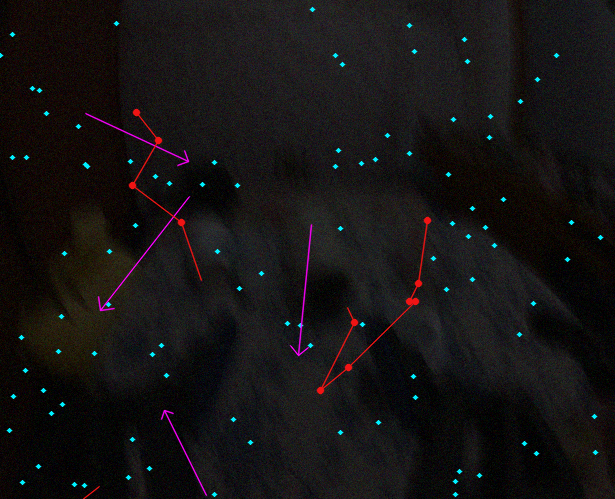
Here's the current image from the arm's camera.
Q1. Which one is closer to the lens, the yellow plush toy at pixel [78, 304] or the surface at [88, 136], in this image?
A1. The yellow plush toy at pixel [78, 304] is the nearer one.

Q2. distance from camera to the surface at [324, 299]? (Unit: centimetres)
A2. 31.1 cm, roughly.

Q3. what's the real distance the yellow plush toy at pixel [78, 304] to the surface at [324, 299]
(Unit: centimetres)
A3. Just about 52.7 cm.

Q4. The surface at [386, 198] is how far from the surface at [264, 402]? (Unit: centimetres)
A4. It comes to 131.7 cm.

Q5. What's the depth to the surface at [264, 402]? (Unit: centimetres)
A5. 21.5 cm, roughly.

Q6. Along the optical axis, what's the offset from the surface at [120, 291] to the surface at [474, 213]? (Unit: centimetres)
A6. 99.6 cm behind.

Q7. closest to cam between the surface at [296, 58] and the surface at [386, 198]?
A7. The surface at [386, 198] is nearer the lens.

